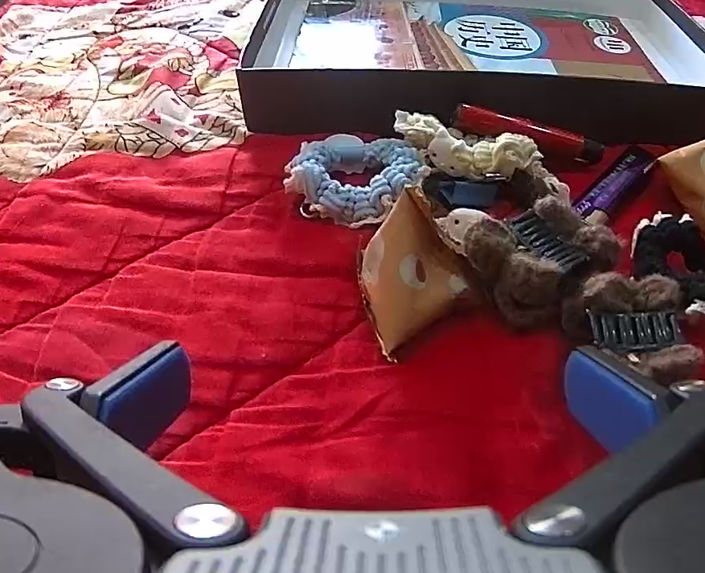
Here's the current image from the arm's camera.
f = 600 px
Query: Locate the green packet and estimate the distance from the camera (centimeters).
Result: I can't spot any green packet.
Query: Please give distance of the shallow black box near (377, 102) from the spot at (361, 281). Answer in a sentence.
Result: It's about 12.2 centimetres.
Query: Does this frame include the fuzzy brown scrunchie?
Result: Yep
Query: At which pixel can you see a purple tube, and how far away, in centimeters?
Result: (616, 186), 27.5 centimetres
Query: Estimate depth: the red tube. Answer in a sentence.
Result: The camera is 28.7 centimetres from the red tube.
